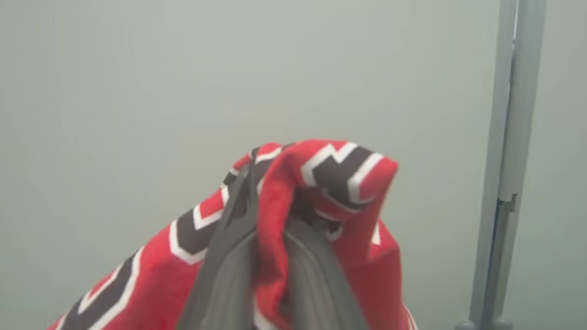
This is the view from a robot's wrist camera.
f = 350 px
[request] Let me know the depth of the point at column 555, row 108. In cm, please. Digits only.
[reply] 58.8
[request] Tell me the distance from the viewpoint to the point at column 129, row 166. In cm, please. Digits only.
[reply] 57.5
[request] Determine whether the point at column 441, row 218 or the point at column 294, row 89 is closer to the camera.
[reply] point at column 294, row 89
